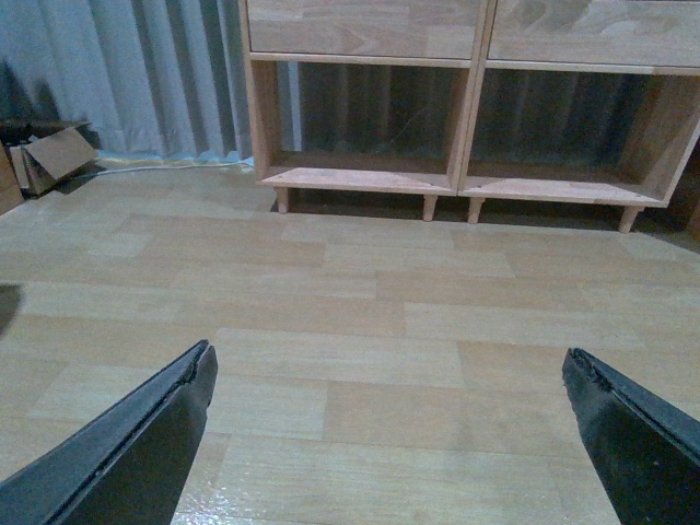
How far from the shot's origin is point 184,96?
153.7 cm

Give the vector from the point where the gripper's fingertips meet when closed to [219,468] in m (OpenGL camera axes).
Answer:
(-0.202, -0.274, -0.540)

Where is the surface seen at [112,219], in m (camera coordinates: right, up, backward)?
(-0.718, 0.150, -1.311)

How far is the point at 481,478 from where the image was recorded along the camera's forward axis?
25.22 inches

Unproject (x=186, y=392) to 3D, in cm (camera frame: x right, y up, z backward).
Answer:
(-3.2, -2.4, -8.5)

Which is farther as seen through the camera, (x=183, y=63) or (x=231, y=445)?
(x=183, y=63)

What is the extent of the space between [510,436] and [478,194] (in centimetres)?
78.7

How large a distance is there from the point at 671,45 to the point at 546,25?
0.284 m

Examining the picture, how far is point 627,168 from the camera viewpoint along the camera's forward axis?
144.7 cm

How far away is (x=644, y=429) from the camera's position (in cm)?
7.7

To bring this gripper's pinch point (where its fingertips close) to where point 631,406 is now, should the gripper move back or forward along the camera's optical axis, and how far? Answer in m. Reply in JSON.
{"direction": "back", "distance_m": 0.022}

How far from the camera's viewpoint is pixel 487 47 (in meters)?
1.014

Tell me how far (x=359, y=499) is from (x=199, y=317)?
515 millimetres

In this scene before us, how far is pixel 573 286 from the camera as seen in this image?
41.95 inches

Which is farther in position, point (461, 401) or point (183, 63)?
point (183, 63)

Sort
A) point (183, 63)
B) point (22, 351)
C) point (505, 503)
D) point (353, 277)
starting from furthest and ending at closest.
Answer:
point (183, 63) → point (353, 277) → point (22, 351) → point (505, 503)

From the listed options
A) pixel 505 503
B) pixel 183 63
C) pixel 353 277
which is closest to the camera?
pixel 505 503

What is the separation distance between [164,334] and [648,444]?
3.035 feet

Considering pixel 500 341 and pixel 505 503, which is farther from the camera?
pixel 500 341

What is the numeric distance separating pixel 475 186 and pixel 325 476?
986 millimetres

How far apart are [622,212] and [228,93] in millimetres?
1391

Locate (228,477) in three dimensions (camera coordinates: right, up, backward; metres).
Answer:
(-0.177, -0.304, -0.632)

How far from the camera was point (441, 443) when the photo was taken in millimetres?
690

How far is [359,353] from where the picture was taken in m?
0.855

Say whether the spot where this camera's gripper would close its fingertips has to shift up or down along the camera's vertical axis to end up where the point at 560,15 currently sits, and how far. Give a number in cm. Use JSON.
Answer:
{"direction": "up", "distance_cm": 58.8}

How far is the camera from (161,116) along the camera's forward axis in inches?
63.03

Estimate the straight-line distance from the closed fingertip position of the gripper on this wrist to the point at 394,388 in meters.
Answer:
0.711
